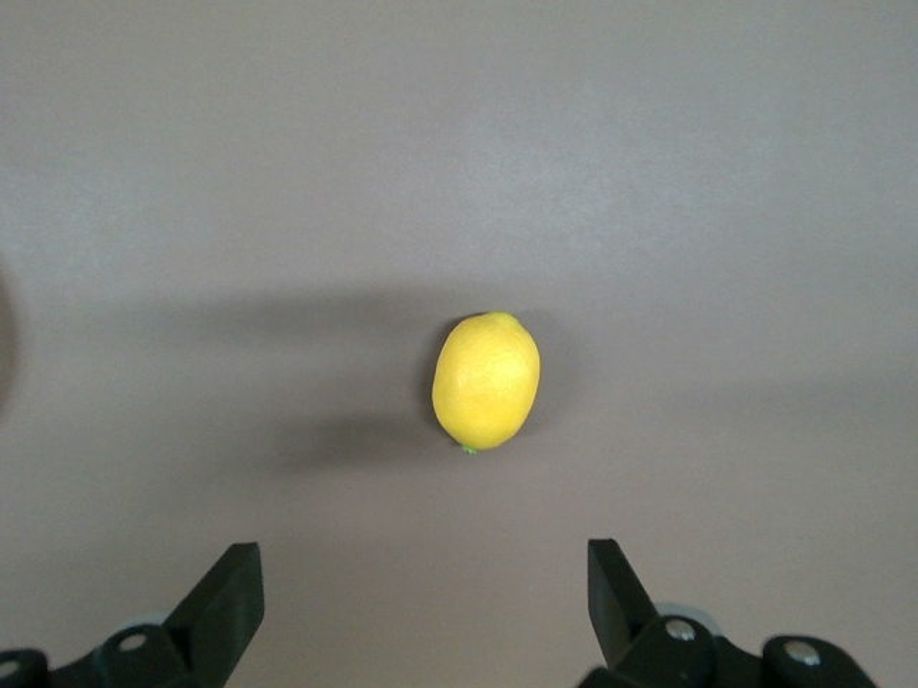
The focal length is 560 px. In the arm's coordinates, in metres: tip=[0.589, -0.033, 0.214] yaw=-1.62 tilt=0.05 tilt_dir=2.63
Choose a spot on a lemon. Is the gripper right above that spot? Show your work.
Lemon: pixel (485, 379)
Spot straight below the gripper: (447, 402)
Error right in the image ≈ 0.022 m
Error up in the image ≈ 0.016 m
Image right, in the arm's axes = (cos(yaw), sin(yaw)) = (cos(-1.62), sin(-1.62)) = (-0.049, -0.999)
Image up, in the arm's axes = (-sin(yaw), cos(yaw)) = (0.999, -0.049)
Move = error right * image right + error up * image up = 0.022 * (-0.049, -0.999) + 0.016 * (0.999, -0.049) = (0.015, -0.023) m
Target = tip + move = (0.589, -0.033) + (0.015, -0.023) = (0.604, -0.056) m
Distance to move = sqrt(0.015^2 + (-0.023)^2) = 0.027 m
Lined up (within 0.02 m)? 0.027 >= 0.02, so no
